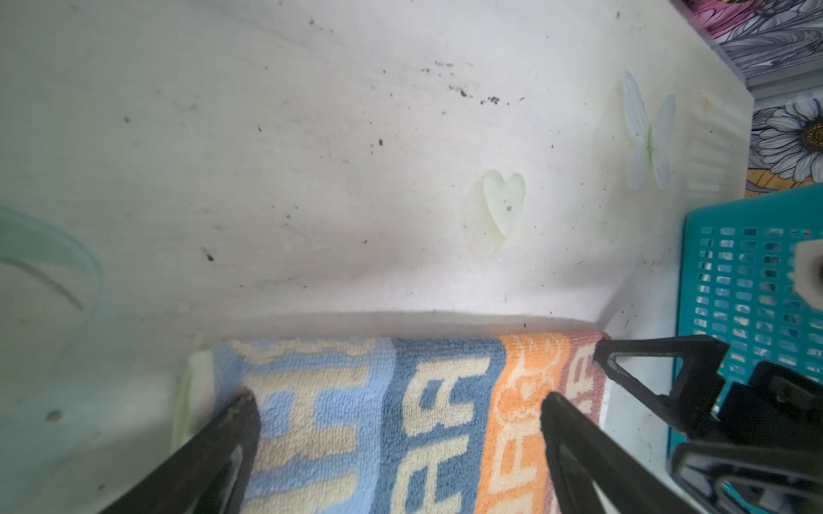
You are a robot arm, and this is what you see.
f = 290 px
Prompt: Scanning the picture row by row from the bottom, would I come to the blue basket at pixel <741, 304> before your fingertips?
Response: No.

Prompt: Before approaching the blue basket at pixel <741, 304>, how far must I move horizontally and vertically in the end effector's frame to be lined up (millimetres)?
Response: Move 305 mm to the right and 70 mm down.

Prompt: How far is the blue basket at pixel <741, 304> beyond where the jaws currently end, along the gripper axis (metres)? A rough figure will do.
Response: Close to 0.14 m.

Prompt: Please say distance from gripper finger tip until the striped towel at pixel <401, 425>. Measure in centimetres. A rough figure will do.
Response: 3 cm away.

